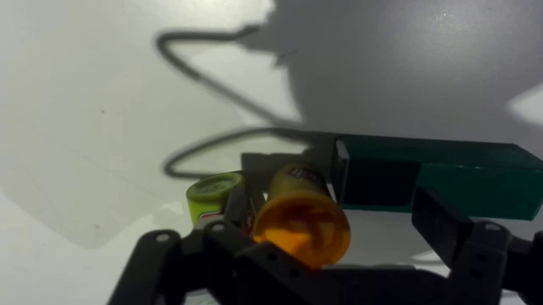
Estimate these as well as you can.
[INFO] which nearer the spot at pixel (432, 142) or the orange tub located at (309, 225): orange tub located at (309, 225)
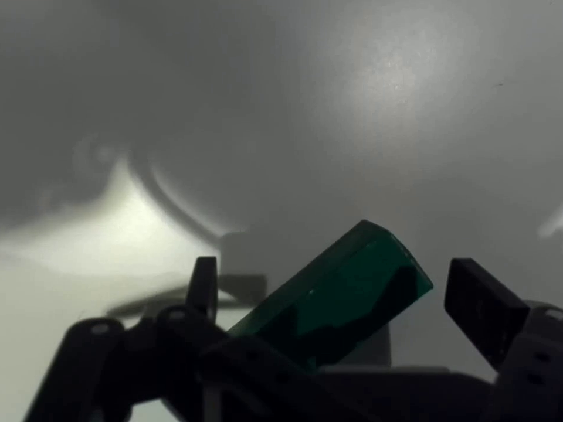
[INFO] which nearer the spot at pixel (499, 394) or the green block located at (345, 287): spot at pixel (499, 394)
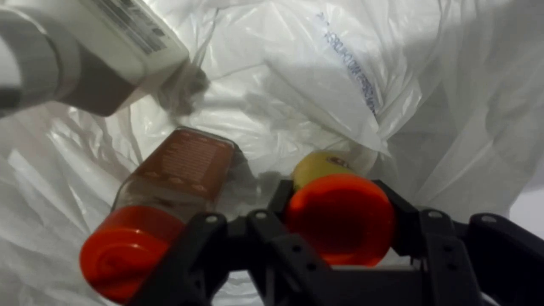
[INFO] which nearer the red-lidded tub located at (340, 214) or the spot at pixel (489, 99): red-lidded tub located at (340, 214)
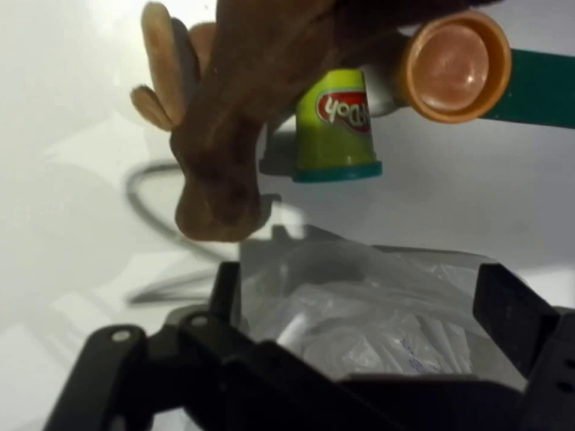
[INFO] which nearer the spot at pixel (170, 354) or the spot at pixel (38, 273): spot at pixel (170, 354)
